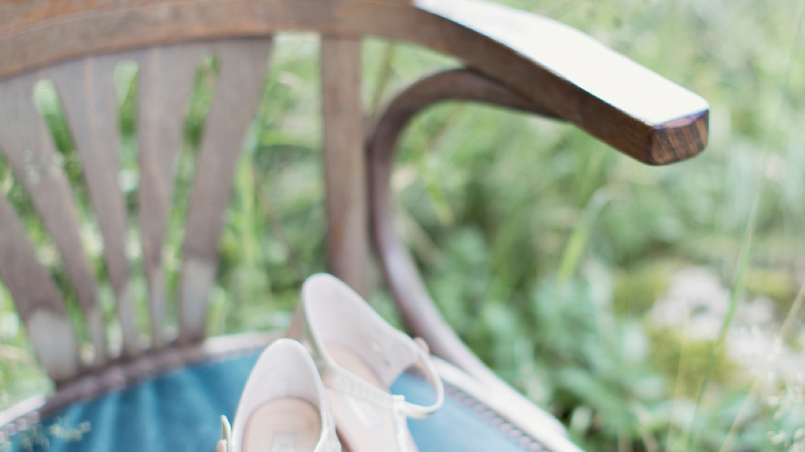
How far from the camera would you say the chair spindle slat at (162,157) is? No need to be exact.
32 inches

